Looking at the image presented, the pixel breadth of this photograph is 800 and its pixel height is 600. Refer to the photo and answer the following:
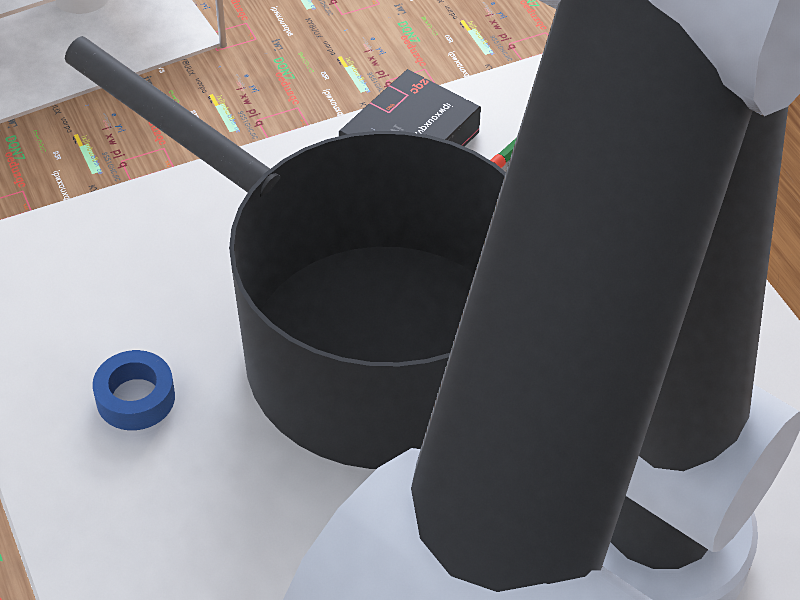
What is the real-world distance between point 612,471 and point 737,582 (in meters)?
0.455

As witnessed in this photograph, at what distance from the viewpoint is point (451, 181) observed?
3.493ft

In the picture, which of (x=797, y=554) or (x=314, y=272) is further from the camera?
(x=314, y=272)

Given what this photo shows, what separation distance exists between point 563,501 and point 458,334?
66 mm

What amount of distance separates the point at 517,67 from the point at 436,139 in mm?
243

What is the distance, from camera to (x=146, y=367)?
1041mm

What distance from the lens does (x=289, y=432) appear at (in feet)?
3.342

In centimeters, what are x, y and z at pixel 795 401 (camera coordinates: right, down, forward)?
(26.8, 6.9, 105.1)

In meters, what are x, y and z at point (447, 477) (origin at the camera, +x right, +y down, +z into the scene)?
(0.016, 0.058, 0.508)

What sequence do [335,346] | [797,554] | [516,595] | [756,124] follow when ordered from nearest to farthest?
[516,595]
[756,124]
[797,554]
[335,346]

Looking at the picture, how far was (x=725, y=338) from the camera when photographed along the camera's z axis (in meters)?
0.700

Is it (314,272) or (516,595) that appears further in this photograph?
(314,272)

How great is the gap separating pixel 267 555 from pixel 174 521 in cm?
6.5

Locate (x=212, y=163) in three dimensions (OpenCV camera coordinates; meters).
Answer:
(-0.125, -0.091, 1.031)

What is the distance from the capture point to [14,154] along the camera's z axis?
2.177 meters

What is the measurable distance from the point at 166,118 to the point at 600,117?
0.599 meters

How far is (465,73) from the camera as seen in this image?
90.50 inches

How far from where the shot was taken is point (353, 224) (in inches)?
43.61

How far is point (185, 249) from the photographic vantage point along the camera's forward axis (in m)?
1.130

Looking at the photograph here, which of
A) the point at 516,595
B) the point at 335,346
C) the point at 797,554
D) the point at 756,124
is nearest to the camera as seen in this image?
the point at 516,595

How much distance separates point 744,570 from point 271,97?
1.460m

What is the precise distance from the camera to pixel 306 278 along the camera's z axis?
3.637 ft

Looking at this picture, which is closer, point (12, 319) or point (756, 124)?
point (756, 124)
